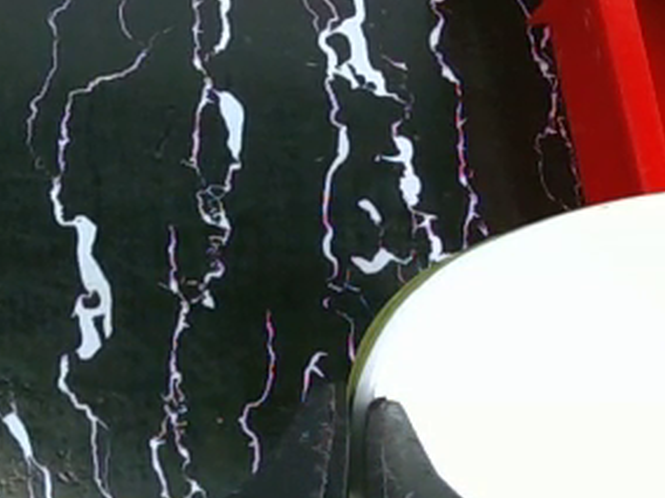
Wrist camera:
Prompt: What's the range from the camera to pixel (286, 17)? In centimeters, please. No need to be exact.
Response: 37 centimeters

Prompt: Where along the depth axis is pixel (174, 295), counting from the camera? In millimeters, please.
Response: 344 millimeters

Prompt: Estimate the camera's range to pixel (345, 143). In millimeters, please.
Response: 368 millimeters

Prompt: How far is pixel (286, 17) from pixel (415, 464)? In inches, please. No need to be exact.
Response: 11 inches

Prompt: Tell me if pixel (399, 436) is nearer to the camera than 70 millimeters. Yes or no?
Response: no

